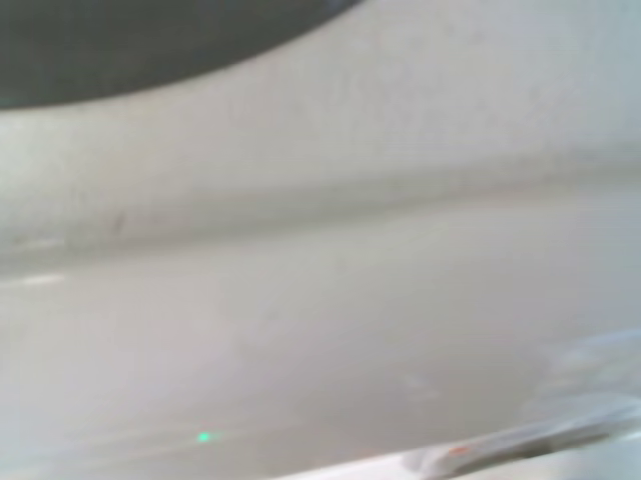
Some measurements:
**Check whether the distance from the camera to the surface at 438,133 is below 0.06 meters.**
No.

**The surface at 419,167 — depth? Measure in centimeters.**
Around 8.5 centimeters.

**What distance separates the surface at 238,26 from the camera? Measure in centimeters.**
Around 8.2 centimeters.

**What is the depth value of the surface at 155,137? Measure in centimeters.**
Around 8.0 centimeters.

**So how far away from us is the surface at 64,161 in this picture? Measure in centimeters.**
Around 7.8 centimeters.

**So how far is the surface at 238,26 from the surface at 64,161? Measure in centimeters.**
Around 2.9 centimeters.

